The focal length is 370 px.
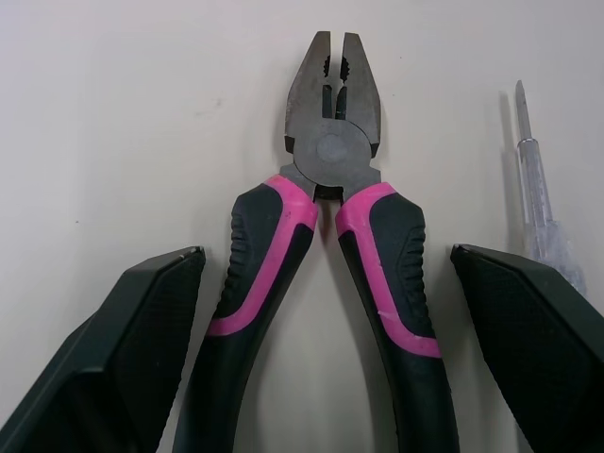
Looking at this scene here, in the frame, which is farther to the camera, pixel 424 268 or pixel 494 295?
pixel 424 268

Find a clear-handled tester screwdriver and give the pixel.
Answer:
(533, 190)

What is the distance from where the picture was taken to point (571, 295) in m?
0.065

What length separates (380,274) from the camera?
8.5 centimetres

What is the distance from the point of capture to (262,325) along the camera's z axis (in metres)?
0.084

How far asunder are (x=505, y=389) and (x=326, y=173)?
2.58 inches

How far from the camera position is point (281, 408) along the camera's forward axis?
0.317 feet

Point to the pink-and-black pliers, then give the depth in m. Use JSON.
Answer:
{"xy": [330, 151], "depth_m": 0.103}

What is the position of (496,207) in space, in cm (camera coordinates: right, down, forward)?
(6.1, -0.6, 11.5)

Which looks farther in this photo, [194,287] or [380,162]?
[380,162]

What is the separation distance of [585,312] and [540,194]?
0.063 metres

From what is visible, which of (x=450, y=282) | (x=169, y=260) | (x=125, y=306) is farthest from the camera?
(x=450, y=282)

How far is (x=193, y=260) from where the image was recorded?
93 mm

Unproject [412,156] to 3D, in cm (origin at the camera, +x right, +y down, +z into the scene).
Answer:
(3.7, -2.4, 12.4)

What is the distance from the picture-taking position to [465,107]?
13.0 cm

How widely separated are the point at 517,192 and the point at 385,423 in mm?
80

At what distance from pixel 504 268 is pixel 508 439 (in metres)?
0.046

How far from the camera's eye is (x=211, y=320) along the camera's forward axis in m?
0.085

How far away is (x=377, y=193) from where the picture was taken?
0.093 meters
